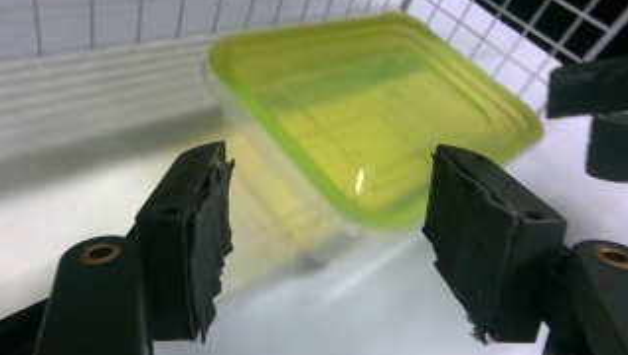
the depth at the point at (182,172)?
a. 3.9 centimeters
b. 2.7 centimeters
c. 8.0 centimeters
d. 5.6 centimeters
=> c.
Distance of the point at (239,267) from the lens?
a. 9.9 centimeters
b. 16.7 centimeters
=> b.
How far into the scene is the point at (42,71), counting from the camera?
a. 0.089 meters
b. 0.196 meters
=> b.
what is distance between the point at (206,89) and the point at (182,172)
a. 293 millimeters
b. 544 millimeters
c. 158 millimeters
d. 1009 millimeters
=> c.
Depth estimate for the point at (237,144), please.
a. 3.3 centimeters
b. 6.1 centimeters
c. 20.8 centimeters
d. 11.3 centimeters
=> c.
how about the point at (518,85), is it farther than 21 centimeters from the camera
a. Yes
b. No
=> a.
